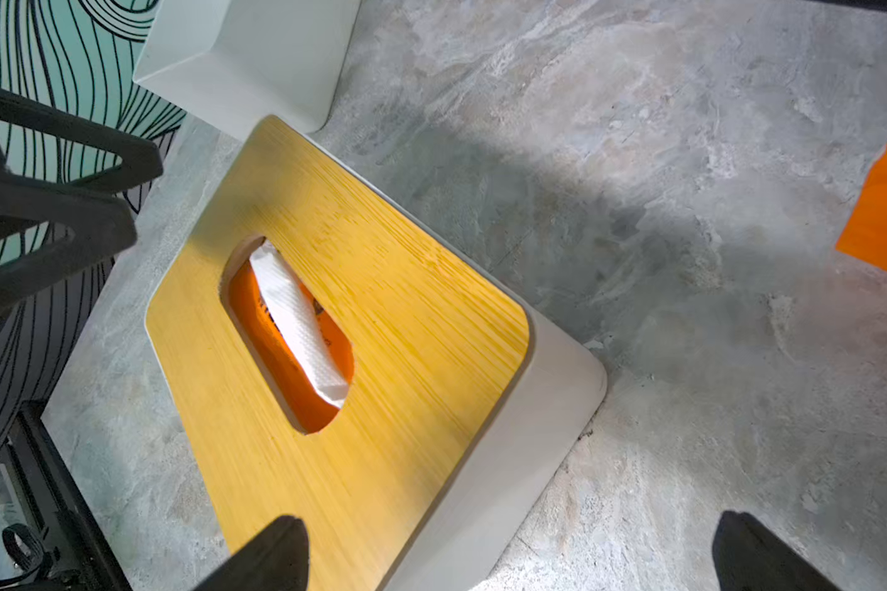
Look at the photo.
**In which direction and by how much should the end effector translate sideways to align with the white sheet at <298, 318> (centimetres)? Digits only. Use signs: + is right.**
-8.3

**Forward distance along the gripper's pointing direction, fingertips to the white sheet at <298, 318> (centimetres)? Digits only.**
8.3

